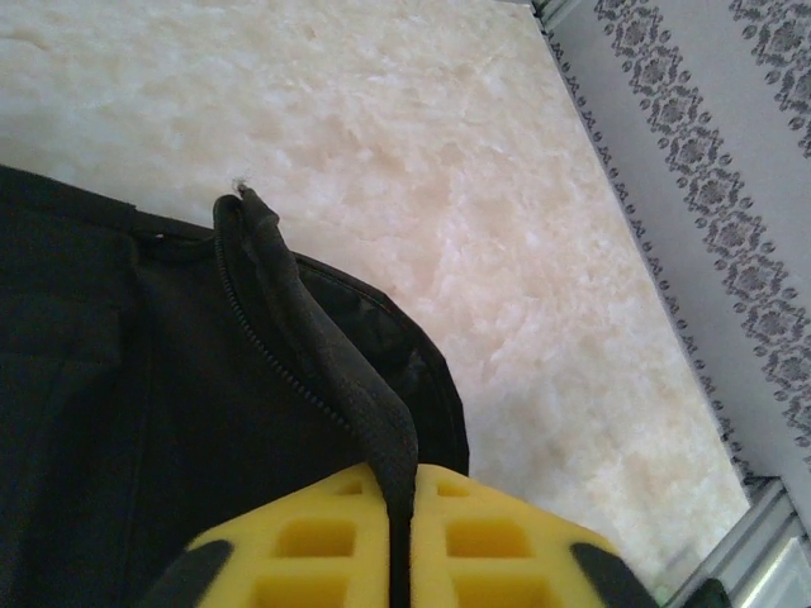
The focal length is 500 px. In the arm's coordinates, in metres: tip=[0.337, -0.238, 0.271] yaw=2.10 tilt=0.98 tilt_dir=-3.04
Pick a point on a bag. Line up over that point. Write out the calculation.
Bag: pixel (195, 373)
Going straight down, the gripper lands at: (188, 505)
Offset right in the image: about -0.009 m
Offset up in the image: about 0.068 m
Image right, in the arm's axes = (cos(yaw), sin(yaw)) = (cos(2.10), sin(2.10)) = (-0.505, 0.863)
Image up, in the arm's axes = (-sin(yaw), cos(yaw)) = (-0.863, -0.505)
Move = offset right * image right + offset up * image up = -0.009 * (-0.505, 0.863) + 0.068 * (-0.863, -0.505) = (-0.054, -0.042) m
Target = tip + move = (0.337, -0.238) + (-0.054, -0.042) = (0.283, -0.280) m
Length of the move = sqrt((-0.054)^2 + (-0.042)^2) = 0.068 m
Lined up before moving (within 0.02 m)? 0.068 >= 0.02, so no
